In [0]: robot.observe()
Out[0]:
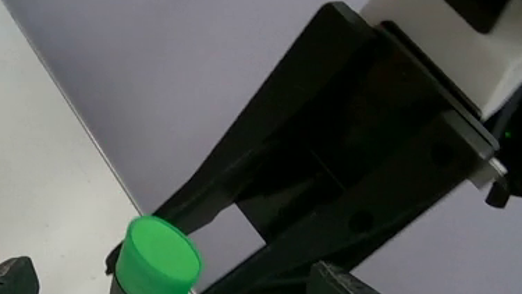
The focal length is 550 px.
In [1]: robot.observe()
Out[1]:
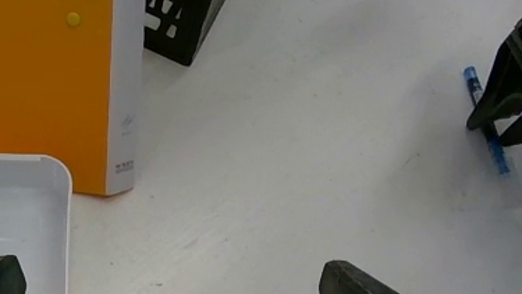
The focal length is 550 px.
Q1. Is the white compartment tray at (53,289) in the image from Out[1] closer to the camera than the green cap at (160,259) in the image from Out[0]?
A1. No

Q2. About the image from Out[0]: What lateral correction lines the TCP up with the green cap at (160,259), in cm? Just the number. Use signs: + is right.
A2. -0.3

